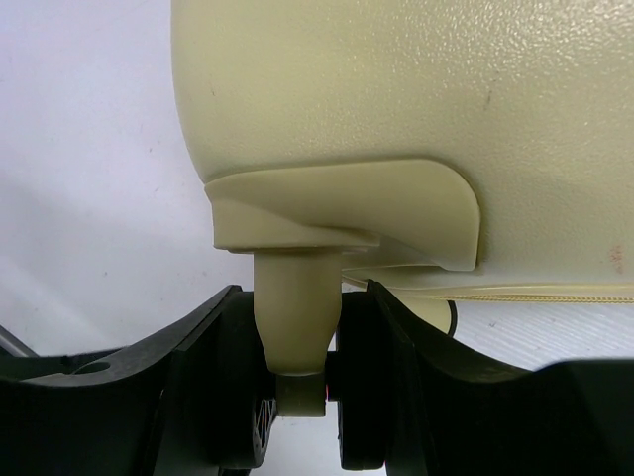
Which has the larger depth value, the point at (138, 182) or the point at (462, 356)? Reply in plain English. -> the point at (138, 182)
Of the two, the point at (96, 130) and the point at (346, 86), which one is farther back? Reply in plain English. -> That's the point at (96, 130).
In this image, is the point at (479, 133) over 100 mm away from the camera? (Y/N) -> N
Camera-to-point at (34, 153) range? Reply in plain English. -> Estimated at 412 mm.
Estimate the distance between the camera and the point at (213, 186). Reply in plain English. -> Close to 98 mm.
